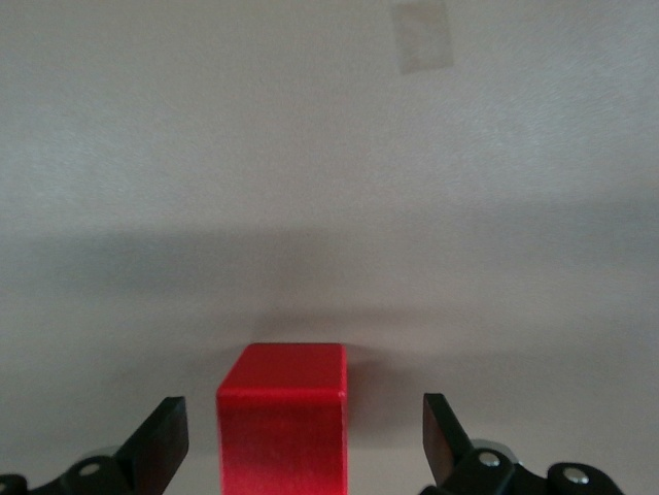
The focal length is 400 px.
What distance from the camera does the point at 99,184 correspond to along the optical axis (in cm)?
18.4

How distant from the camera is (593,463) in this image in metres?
0.20

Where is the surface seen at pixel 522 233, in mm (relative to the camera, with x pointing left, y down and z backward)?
(-87, -8, -182)

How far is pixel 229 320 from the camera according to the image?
0.19m

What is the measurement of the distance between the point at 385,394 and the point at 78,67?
0.679ft

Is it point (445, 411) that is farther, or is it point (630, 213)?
point (630, 213)

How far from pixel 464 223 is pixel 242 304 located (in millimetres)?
110

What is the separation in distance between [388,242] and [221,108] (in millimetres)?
96

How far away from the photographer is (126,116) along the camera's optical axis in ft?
0.59

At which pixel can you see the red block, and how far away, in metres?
(280, 418), 0.146 metres

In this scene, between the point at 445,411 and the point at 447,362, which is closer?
the point at 445,411

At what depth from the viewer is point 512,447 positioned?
0.20m

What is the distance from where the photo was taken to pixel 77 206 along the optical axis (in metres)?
0.19

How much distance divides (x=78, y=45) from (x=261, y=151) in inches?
3.67

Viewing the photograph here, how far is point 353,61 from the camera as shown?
174mm

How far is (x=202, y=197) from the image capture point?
0.602 feet

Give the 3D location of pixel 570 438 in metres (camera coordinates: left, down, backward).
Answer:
(-0.117, 0.091, -0.194)

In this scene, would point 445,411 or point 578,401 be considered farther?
point 578,401
